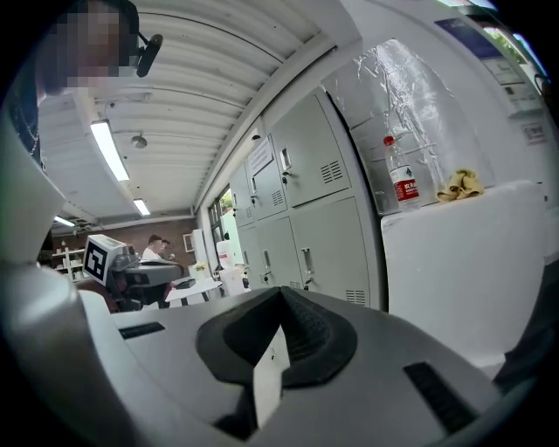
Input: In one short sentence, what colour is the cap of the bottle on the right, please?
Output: The bottle's cap is red.
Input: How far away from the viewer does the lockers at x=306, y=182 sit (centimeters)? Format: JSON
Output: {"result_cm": 49.8}
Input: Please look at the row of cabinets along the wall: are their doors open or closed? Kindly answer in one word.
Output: Closed
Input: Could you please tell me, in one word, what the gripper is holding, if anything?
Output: Nothing
